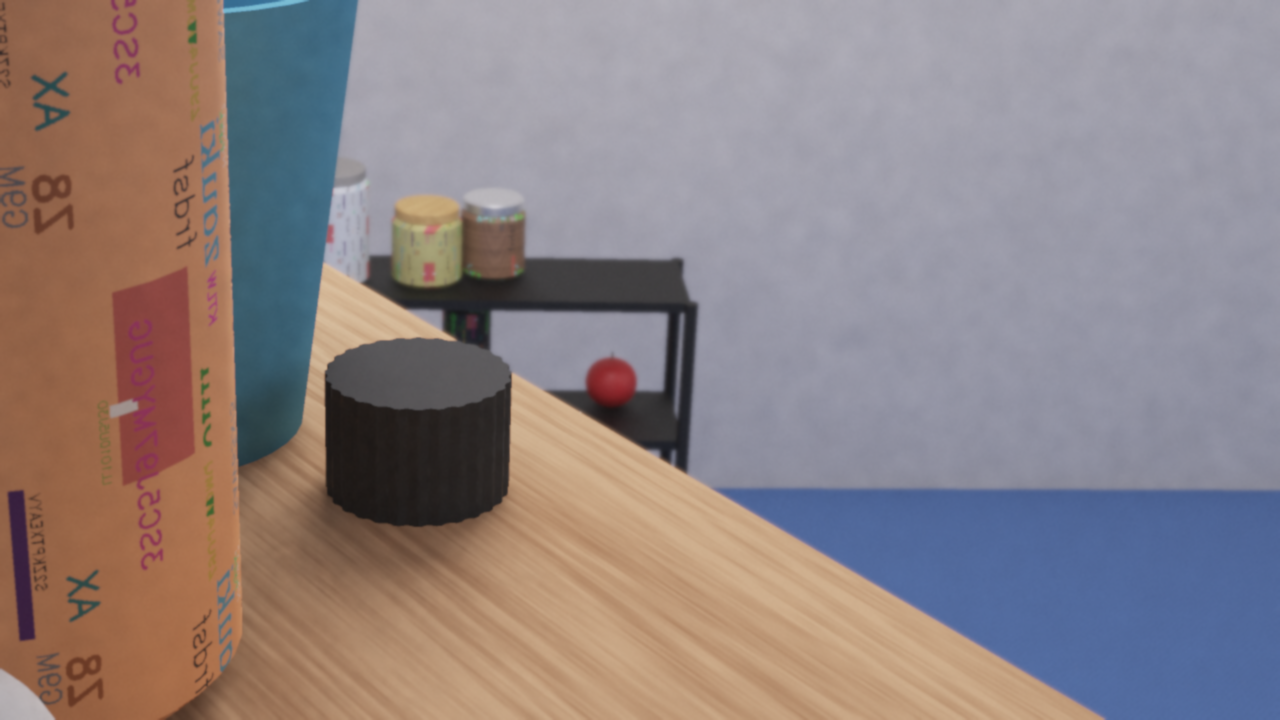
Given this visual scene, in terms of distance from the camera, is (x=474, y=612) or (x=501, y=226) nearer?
(x=474, y=612)

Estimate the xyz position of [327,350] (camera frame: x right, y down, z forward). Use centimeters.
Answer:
(-7.4, -0.2, 46.7)

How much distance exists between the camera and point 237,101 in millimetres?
366

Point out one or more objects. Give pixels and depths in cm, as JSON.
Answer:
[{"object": "cap", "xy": [417, 431], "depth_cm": 37.8}]

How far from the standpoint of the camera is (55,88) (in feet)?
0.86

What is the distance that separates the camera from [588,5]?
128.40 inches

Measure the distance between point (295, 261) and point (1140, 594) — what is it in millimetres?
3100

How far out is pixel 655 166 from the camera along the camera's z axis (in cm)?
337.9

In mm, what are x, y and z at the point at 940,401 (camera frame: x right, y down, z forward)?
(547, 76, 3601)

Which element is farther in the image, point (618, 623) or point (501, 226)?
point (501, 226)

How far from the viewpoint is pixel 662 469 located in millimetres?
416

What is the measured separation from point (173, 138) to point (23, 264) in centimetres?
2.8

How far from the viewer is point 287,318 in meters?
0.40

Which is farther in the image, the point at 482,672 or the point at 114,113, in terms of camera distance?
the point at 482,672

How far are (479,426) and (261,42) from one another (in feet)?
0.27

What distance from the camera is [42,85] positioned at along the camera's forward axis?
0.26 metres

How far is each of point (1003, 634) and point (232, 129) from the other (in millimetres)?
2932

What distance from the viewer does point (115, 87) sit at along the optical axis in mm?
269
